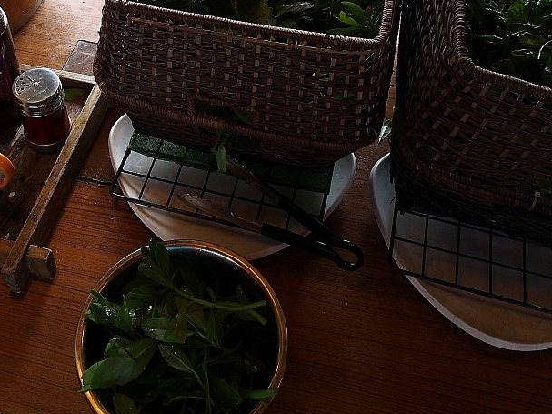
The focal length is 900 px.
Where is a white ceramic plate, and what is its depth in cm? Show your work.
Pixel: (194, 186)
Edge pixels: (119, 181), (326, 216)
Apparent span = sqrt((326 - 119)^2 + (216 - 181)^2) = 210 px
Physical span: about 23.8 cm
Depth = focal length * physical span / apparent span = 900 * 23.8 / 210 = 102.0 cm
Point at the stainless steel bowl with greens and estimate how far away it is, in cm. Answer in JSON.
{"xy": [180, 346], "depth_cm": 85.2}
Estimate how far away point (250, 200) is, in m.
1.023
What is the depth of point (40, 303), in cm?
97.5
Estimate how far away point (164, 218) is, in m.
1.021
